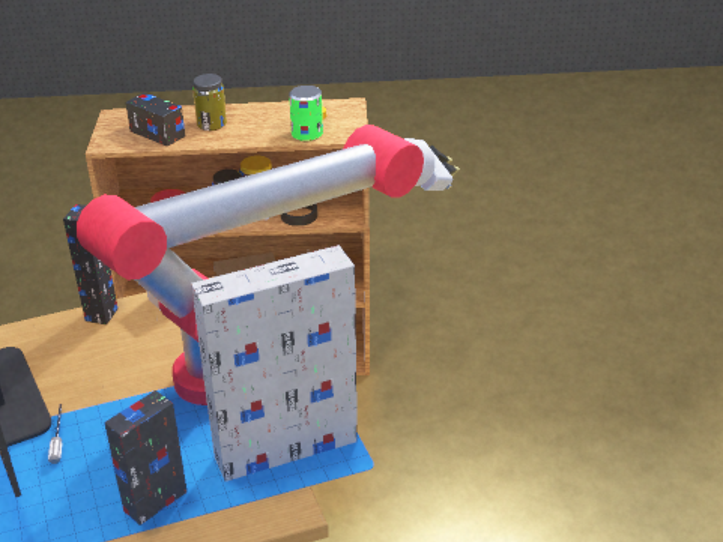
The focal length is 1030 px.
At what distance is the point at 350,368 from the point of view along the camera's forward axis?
136.5cm

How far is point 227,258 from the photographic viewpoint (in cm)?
281.0

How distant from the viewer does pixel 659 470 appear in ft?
8.247

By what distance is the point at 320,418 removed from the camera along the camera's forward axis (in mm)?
1393

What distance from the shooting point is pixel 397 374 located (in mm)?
2789

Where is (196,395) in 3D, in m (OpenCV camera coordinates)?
(-0.243, 0.184, 1.494)

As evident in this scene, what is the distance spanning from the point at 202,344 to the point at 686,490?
157.0 centimetres

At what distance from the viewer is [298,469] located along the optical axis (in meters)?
1.407

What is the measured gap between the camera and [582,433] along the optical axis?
261.3 centimetres

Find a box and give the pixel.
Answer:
[90,275]

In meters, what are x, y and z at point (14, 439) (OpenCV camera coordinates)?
(-0.500, 0.243, 1.436)

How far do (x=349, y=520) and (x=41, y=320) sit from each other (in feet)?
3.273

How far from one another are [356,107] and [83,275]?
1.078 meters

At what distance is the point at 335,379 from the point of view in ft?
4.475

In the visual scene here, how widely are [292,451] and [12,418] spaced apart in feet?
1.397
